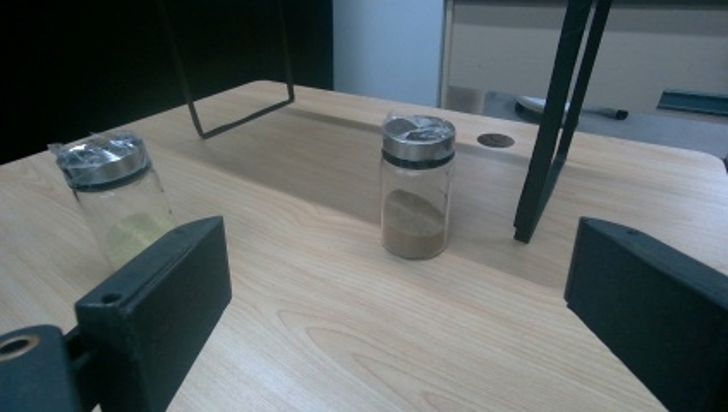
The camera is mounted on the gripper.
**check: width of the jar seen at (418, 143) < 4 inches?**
Yes.

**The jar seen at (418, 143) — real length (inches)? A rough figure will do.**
About 5 inches.

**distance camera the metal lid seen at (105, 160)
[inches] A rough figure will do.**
About 11 inches.

